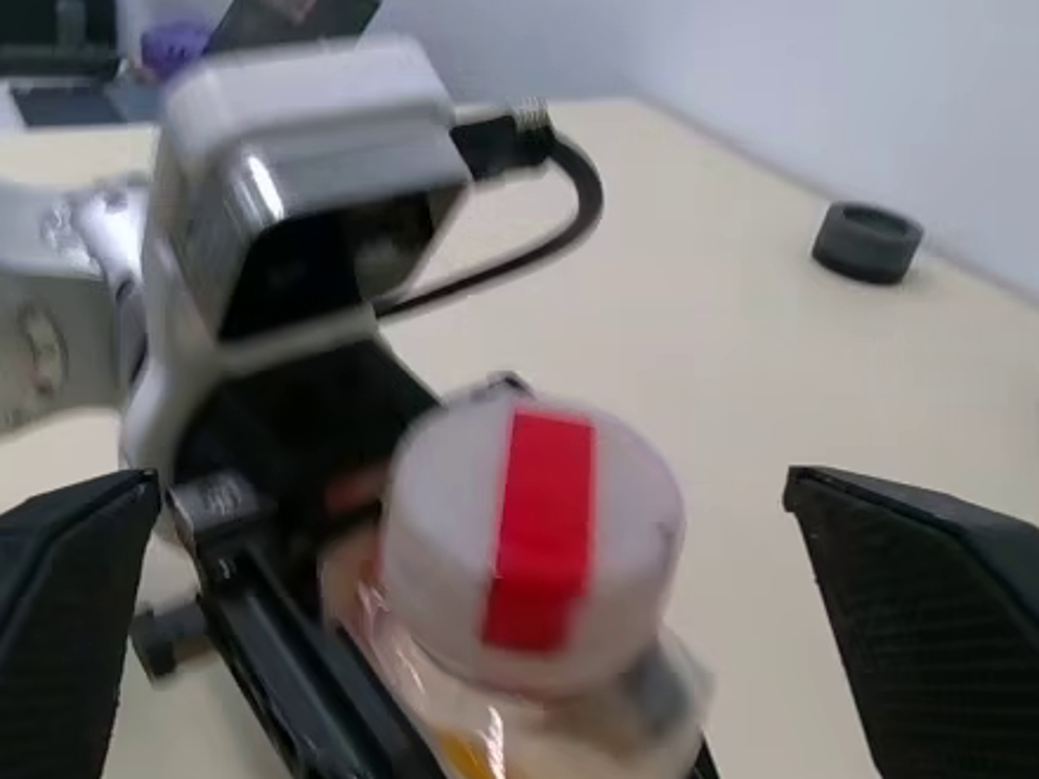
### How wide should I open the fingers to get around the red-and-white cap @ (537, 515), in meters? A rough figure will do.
Maybe 0.04 m.

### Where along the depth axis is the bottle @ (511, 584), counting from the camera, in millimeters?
Its depth is about 113 mm.

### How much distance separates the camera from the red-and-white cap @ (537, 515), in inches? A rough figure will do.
It's roughly 5 in from the lens.

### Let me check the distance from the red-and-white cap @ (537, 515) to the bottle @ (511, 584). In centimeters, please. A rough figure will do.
Somewhere around 1 cm.

